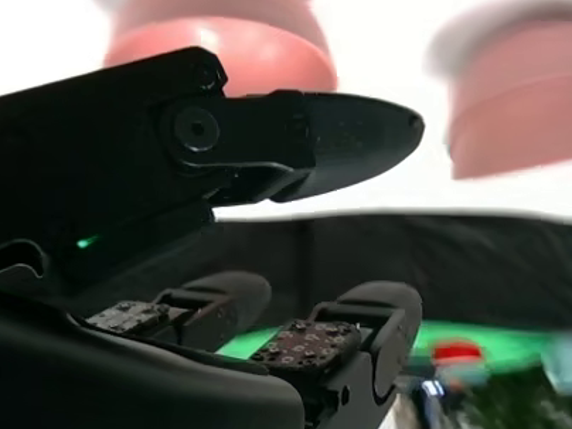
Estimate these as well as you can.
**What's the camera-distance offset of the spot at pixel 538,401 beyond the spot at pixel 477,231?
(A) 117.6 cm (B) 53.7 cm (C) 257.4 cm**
C

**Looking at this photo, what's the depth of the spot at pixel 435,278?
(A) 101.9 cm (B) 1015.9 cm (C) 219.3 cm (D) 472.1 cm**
A

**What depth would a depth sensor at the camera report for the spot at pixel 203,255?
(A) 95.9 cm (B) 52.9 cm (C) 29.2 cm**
A

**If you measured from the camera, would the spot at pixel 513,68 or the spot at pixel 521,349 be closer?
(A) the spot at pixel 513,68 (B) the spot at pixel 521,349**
A

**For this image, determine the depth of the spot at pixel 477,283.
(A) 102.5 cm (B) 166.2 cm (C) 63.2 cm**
A

